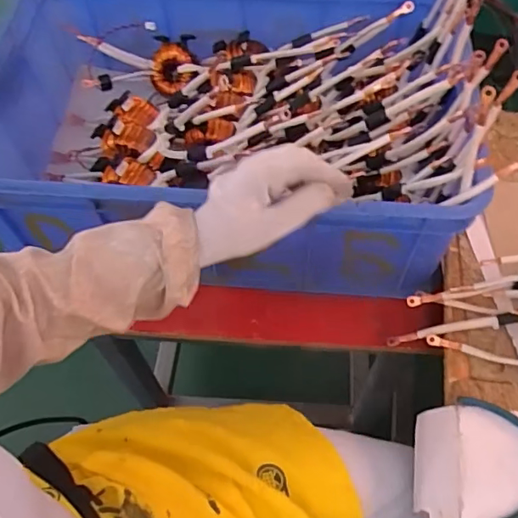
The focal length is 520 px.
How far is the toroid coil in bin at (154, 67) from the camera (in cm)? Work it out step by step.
Opposite edges: (71, 31), (194, 36)
Actual span ≈ 19.1 cm
Span in the image = √((194 - 71)² + (36 - 31)²) = 123 px
Depth = focal length × actual span / span in the image = 520 × 19.1 / 123 = 80.7 cm
